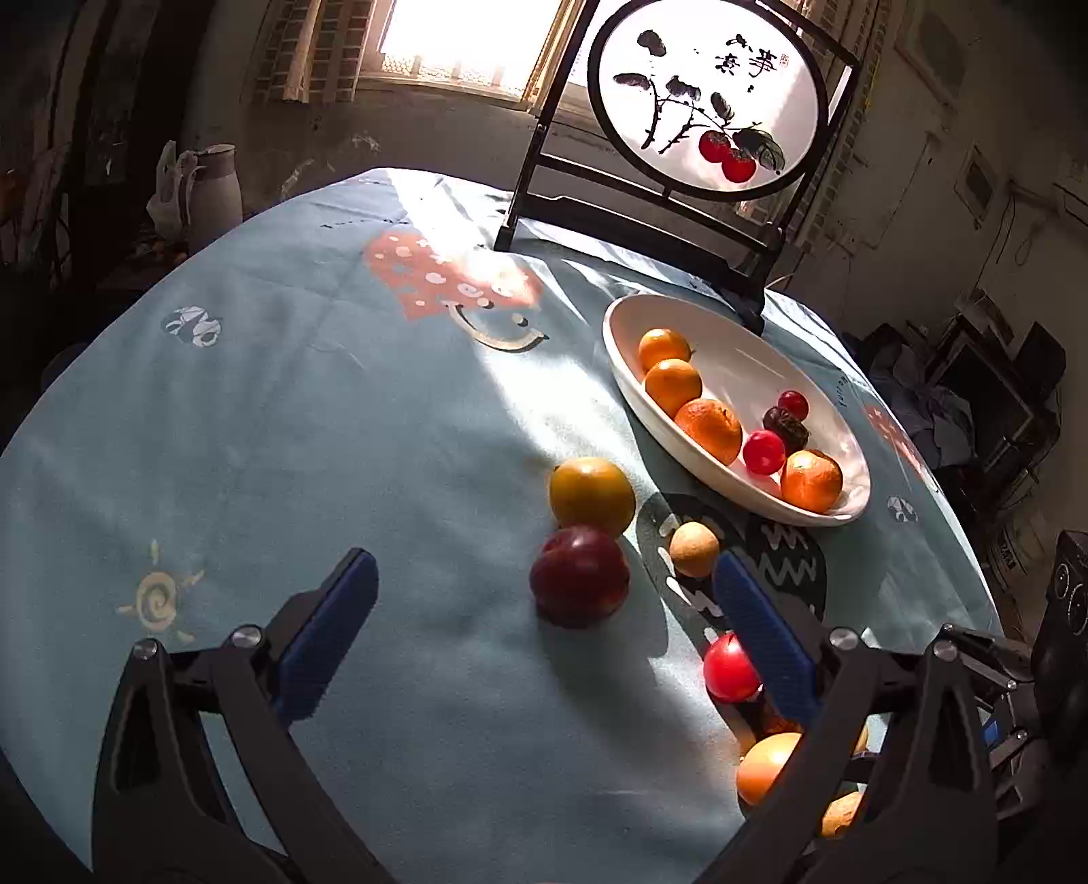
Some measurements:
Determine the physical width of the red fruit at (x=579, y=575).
~3.7 centimetres
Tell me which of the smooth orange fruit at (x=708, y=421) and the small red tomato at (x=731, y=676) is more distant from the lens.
The smooth orange fruit
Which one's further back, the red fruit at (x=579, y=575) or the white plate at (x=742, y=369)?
The white plate
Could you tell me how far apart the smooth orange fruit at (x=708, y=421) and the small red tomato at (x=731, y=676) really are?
~13.8 centimetres
